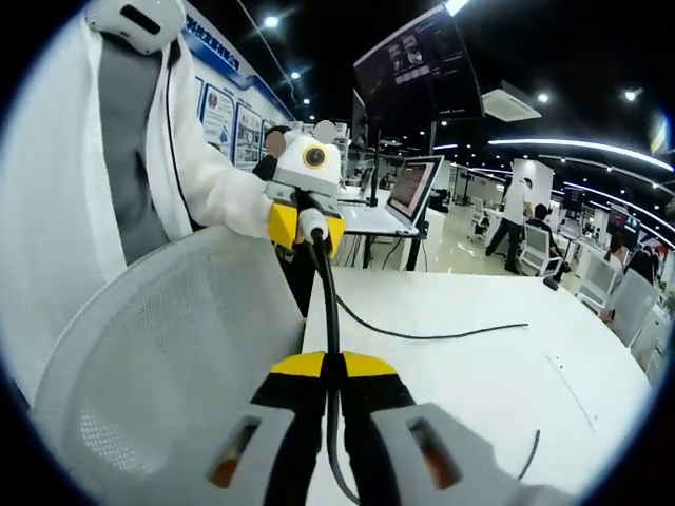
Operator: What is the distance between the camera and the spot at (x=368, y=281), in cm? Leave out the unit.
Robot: 63.5
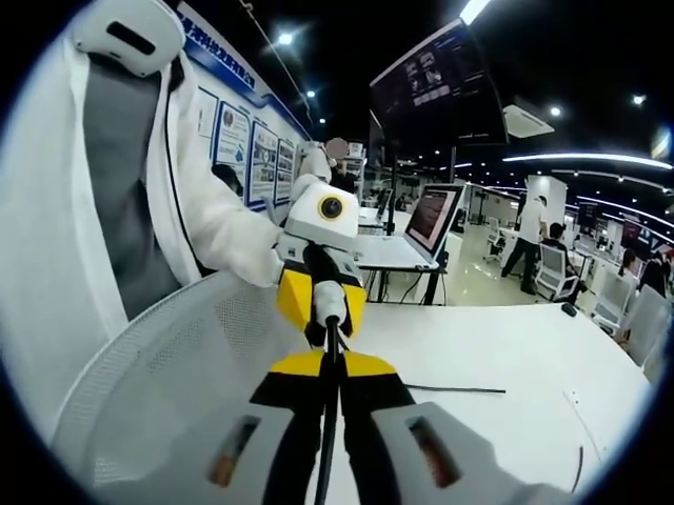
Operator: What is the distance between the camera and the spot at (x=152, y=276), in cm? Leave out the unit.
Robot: 19.5
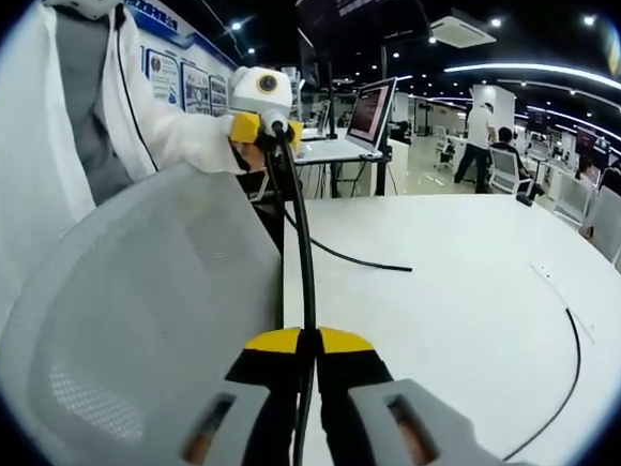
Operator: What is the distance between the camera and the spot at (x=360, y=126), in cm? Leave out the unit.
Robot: 74.4
